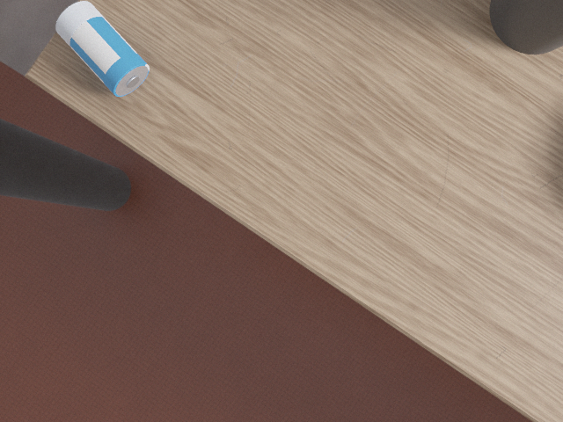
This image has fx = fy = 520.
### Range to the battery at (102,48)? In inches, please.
11.3

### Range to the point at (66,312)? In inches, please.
40.3

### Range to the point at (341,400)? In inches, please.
40.0

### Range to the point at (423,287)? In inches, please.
12.0

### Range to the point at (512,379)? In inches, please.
11.9

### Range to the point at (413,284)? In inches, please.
12.0

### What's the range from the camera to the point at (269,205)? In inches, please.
12.1

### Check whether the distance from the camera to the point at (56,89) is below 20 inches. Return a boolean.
true

